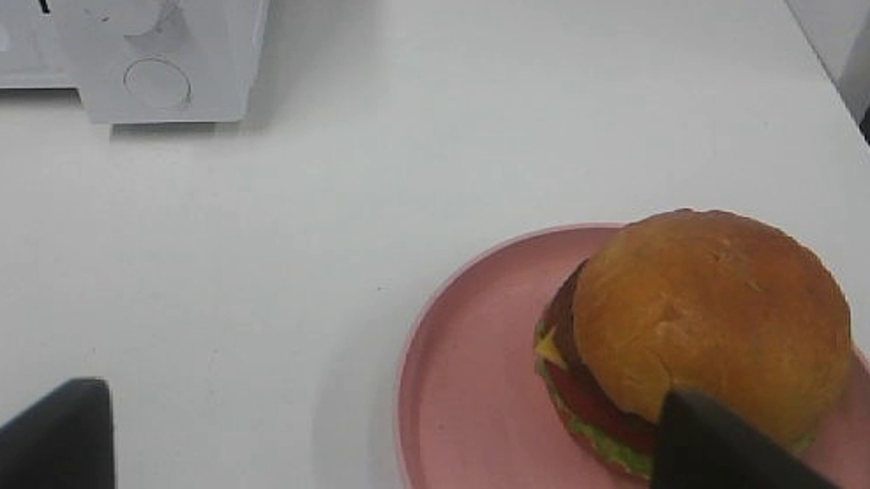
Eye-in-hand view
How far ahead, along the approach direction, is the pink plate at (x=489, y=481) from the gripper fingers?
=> 19.6 cm
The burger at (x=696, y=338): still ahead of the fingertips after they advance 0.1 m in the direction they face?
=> yes
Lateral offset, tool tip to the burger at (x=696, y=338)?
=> 11.2 cm to the right
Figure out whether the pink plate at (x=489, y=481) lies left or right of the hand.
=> right
